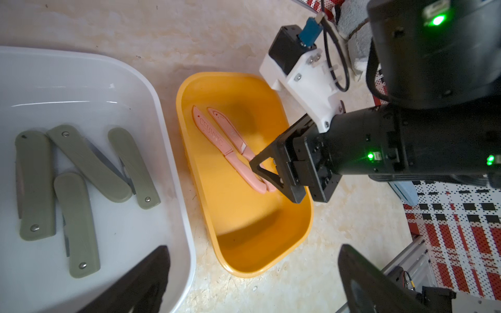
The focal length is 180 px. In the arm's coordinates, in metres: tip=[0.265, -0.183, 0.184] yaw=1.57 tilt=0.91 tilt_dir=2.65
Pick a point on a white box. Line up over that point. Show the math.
White box: at (81, 81)
Spot straight below the gripper: (186, 230)
Offset right in the picture: about -0.128 m
Offset up in the picture: about 0.146 m
Picture right, in the arm's axes = (cos(yaw), sin(yaw)) = (cos(1.57), sin(1.57)) = (0.001, 1.000)
Picture up, in the arm's axes = (-sin(yaw), cos(yaw)) = (-1.000, 0.001)
Move = offset right * picture right + offset up * picture up = -0.128 * (0.001, 1.000) + 0.146 * (-1.000, 0.001) = (-0.146, -0.128) m
Target = tip + move = (0.265, -0.183) + (-0.146, -0.128) = (0.119, -0.311) m
Length of the move = sqrt((-0.146)^2 + (-0.128)^2) = 0.194 m
Lined up before moving (within 0.02 m)? 0.194 >= 0.02, so no
